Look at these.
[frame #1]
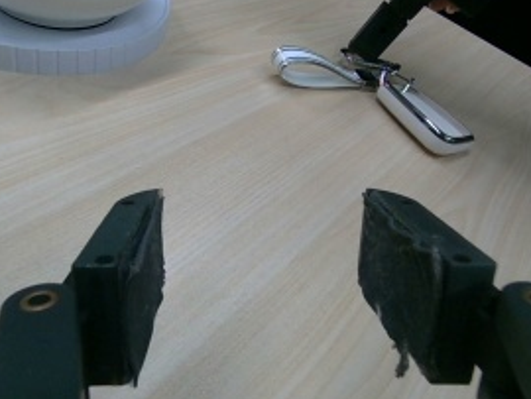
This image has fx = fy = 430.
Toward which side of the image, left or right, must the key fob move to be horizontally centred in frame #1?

left

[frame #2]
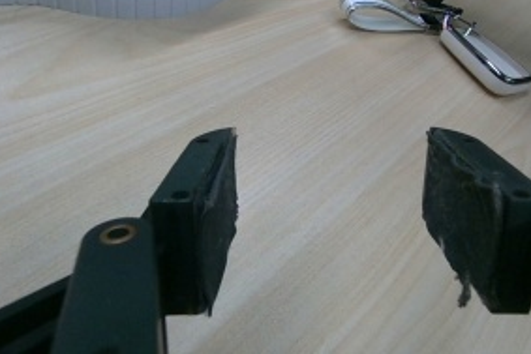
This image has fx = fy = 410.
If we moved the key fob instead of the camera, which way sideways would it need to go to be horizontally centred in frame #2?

left

